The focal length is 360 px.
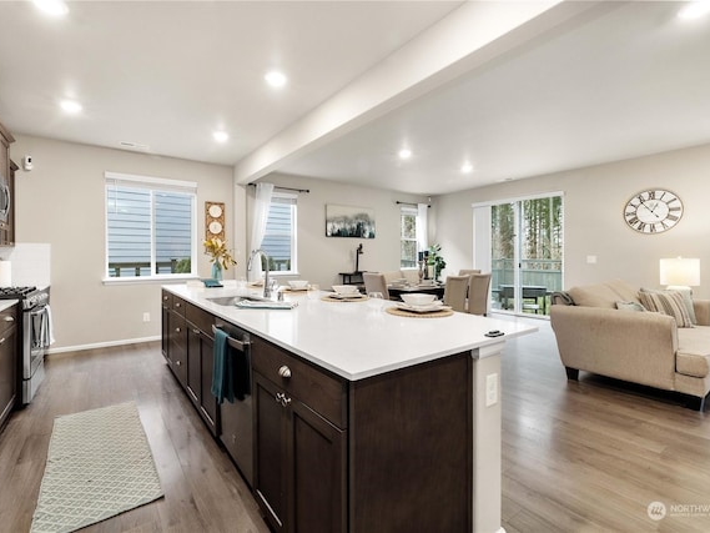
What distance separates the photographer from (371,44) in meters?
2.49

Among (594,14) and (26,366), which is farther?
(26,366)

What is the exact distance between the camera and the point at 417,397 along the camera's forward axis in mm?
1204

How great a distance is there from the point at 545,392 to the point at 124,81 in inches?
175

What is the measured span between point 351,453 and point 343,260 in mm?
5911

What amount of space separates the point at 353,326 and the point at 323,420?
1.93ft

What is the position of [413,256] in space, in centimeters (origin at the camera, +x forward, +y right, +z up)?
(819, 132, 23)

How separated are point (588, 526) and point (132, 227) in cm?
546

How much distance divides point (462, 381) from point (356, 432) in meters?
0.50

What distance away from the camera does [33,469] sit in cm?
195

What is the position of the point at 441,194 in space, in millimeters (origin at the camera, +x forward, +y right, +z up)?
(8291, 1954, 1653)

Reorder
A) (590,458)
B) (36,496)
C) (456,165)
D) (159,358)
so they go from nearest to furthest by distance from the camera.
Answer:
1. (36,496)
2. (590,458)
3. (159,358)
4. (456,165)

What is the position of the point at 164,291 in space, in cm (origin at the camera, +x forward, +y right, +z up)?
(370, -201, -26)

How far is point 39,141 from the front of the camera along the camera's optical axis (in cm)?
414

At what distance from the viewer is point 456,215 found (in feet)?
26.4

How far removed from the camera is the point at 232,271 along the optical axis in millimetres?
5604

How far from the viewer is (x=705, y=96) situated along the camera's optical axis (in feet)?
11.1

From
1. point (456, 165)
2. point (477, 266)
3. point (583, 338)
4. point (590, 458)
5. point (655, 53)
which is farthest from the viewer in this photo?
point (477, 266)

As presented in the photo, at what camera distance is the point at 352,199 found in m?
7.08

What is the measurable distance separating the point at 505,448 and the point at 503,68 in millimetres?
2694

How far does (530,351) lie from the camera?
452 cm

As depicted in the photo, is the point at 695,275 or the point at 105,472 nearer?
the point at 105,472
